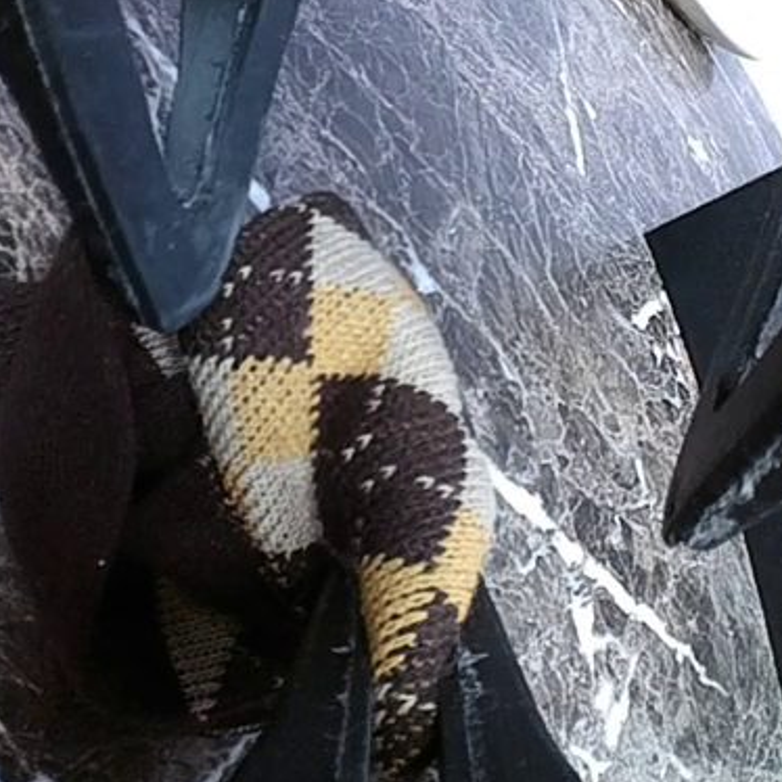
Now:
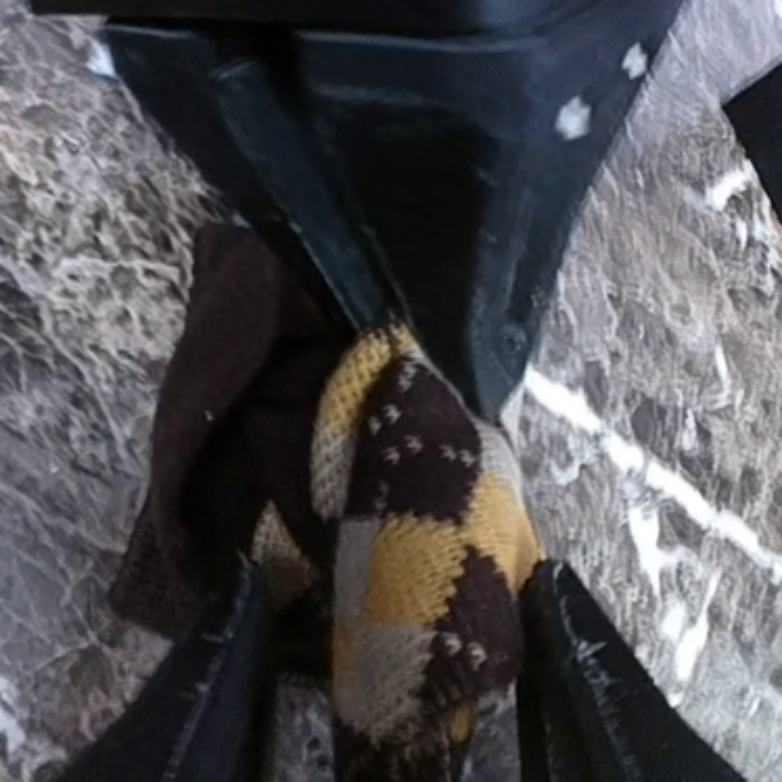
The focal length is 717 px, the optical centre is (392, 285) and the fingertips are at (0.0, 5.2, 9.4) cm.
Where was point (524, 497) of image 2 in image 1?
[493, 582]
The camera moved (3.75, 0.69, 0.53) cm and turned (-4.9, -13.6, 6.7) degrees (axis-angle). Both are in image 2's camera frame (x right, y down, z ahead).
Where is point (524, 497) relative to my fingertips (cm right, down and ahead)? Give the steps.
Same point in image 1: (493, 582)
Lens distortion: large, but it has little effect on this depth
With the camera's turn undone = (493, 582) rotated by (4.9, 13.6, -6.7) degrees = (702, 506)
Shift in x = 702 - 524 = 178 px
Pixels from centre = 702 - 392 = 310 px
Depth = (focal length * move right - pixels from centre * move ahead) / shift = (717 * 3.75 - 310 * 0.53) / 178 = (2688.75 - 164.3) / 178 = 2524.45 / 178 = 14.2 cm
Right of the camera: about 2.7 cm
Down from the camera: about 4.4 cm
From the fingertips = (right, down, depth) - fingertips = (2.7, 4.4, 14.2) - (0.0, 5.2, 9.4) = (2.7, -0.8, 4.8) cm
If I closed now, would that point be between the fingertips? no
